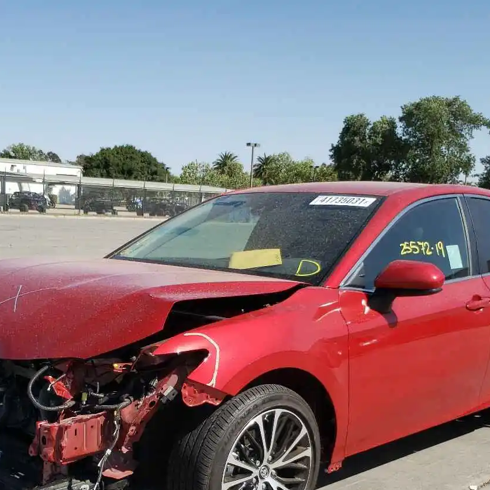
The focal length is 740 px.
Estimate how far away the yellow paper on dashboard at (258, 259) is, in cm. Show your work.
Edges: (228, 261), (281, 257)
Real size ≈ 27.4 cm
Size in the image = √((281 − 228)² + (261 − 257)²) = 53 px
Distance = focal length × real size ÷ size in the image = 740 × 27.4 ÷ 53 = 382.6 cm
